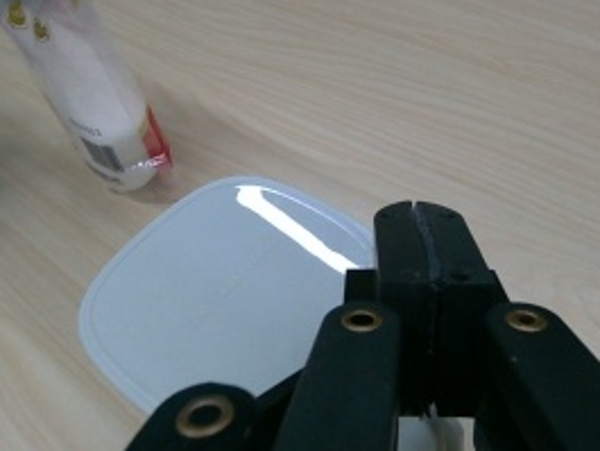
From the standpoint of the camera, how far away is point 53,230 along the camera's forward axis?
1.076 feet

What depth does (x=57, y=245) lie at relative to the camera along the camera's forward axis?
0.319m

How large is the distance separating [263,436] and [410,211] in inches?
2.72

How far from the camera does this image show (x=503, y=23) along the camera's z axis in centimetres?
40.2

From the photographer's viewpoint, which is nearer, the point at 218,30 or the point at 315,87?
the point at 315,87

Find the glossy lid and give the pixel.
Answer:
[220,291]

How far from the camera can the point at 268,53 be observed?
0.421 meters

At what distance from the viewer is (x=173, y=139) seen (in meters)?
0.366

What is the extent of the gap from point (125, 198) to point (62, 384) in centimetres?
12.2

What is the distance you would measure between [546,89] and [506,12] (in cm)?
11.5

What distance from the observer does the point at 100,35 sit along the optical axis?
0.254m

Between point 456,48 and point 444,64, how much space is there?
0.081 feet

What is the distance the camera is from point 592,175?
11.13 inches

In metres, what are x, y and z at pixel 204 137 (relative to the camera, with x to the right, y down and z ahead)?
(-0.066, -0.063, 0.362)

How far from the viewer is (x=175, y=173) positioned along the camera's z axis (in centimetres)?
34.3

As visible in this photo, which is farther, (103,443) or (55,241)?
(55,241)

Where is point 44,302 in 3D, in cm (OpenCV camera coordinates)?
(-13.9, 4.2, 29.4)
